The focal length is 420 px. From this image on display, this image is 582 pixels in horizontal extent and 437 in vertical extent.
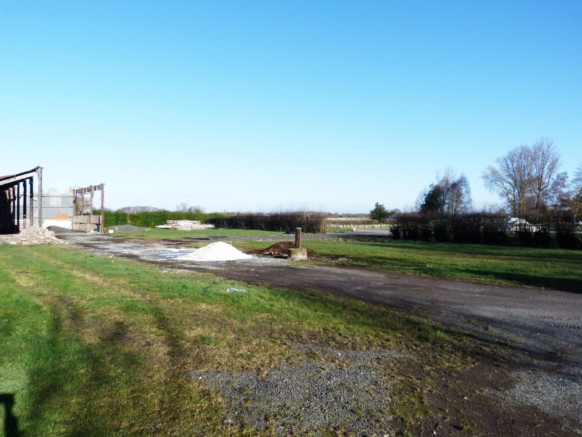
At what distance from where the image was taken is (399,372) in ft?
15.2

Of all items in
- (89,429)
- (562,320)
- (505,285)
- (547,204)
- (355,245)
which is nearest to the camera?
(89,429)

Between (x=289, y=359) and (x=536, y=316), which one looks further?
(x=536, y=316)

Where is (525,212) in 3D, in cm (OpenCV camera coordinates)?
(1943, -52, 3469)

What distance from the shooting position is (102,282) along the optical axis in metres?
9.84

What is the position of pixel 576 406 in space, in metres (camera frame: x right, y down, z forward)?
(2.66, 1.74, 3.88)

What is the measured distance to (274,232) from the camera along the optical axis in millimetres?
46719

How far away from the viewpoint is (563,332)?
21.4 feet

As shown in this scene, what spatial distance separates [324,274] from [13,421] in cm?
990

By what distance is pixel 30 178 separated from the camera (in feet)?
79.2

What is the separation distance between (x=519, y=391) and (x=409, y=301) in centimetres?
461

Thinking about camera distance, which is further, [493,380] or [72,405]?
[493,380]

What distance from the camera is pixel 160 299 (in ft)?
26.6

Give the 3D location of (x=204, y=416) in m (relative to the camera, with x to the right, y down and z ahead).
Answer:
(-0.73, 1.67, 3.52)

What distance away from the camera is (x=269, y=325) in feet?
21.2

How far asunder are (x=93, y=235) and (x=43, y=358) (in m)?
30.1

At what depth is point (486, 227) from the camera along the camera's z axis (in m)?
30.1

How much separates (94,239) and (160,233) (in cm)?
1044

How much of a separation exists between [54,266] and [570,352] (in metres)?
13.2

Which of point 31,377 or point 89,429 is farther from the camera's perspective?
point 31,377

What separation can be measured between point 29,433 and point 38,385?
898mm

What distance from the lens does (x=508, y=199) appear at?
5519 cm

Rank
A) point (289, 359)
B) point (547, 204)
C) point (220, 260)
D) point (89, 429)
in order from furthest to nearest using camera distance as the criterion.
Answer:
point (547, 204) → point (220, 260) → point (289, 359) → point (89, 429)
